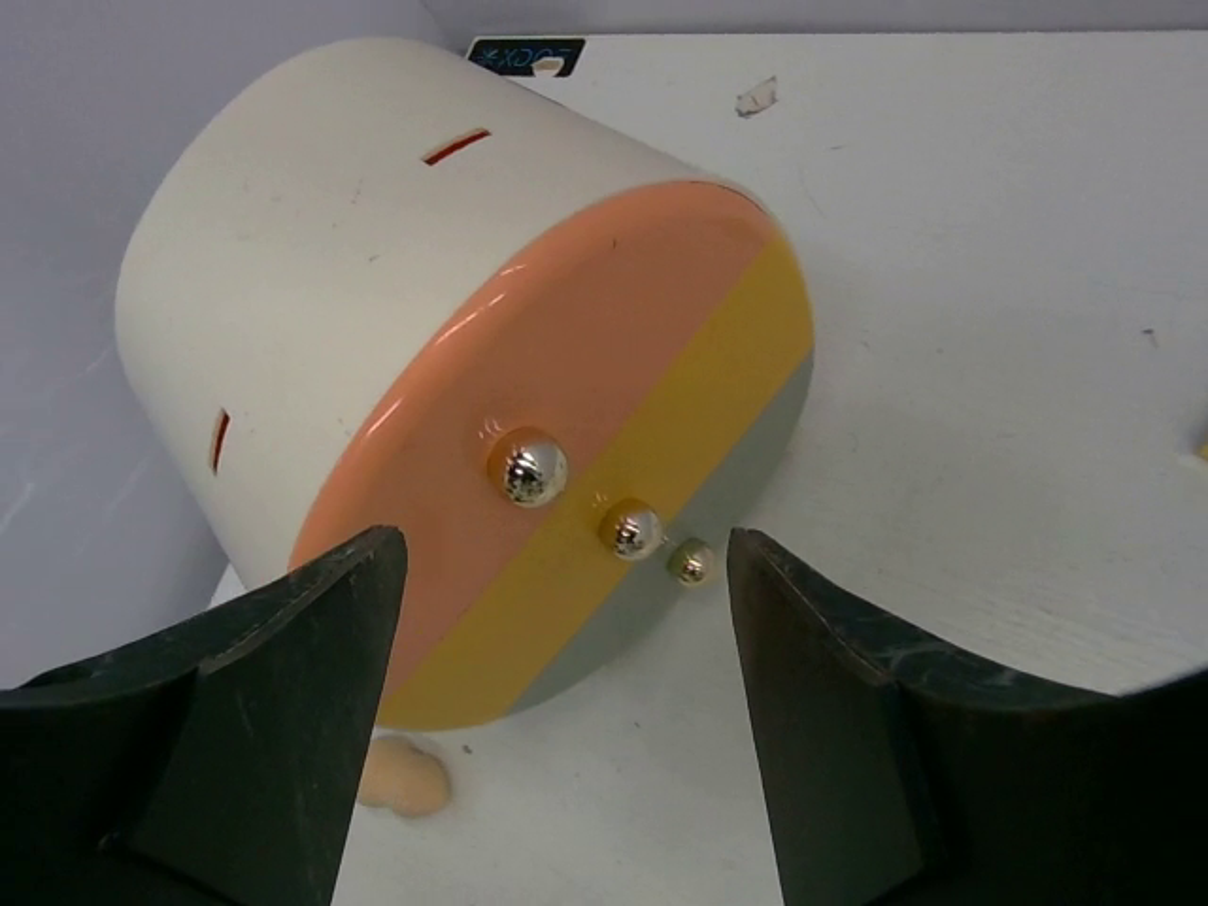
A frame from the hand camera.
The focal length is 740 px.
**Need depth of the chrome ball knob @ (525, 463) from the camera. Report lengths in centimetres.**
21.0

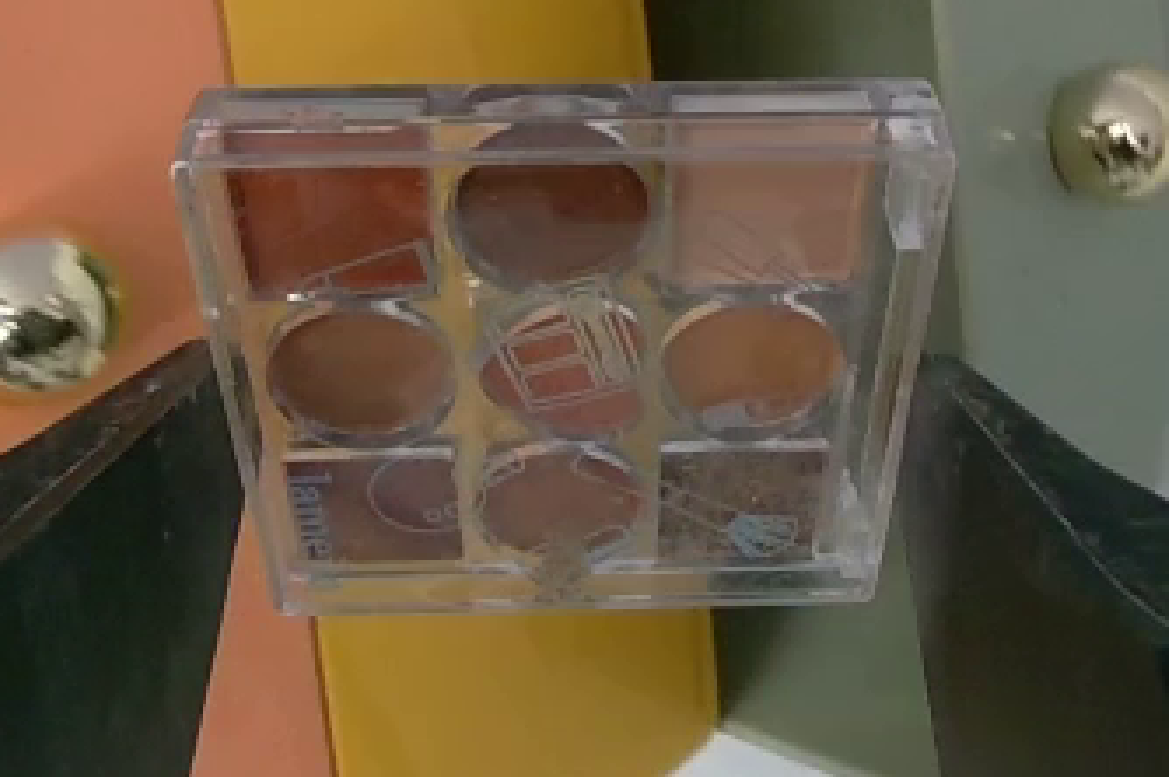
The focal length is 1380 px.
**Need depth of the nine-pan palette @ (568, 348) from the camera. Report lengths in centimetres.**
13.6

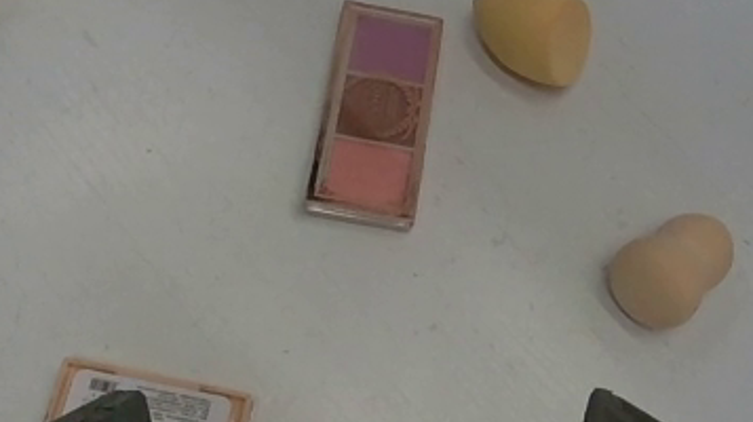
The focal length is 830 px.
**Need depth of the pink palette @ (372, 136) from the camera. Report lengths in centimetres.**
35.5

